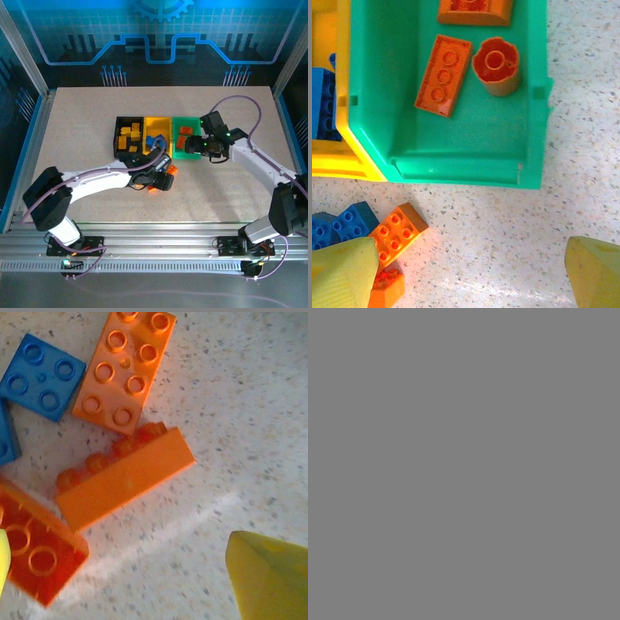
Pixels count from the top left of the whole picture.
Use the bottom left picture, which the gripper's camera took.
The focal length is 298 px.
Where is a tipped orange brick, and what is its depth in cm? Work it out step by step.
Location: (124, 475)
Opposite edges: (59, 508), (182, 436)
Size in the image = √((182 − 59)² + (508 − 436)²) = 143 px
True size ≈ 6.2 cm
Depth = focal length × true size ÷ size in the image = 298 × 6.2 ÷ 143 = 12.9 cm
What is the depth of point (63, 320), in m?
0.156
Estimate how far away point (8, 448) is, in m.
0.135
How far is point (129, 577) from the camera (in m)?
0.164
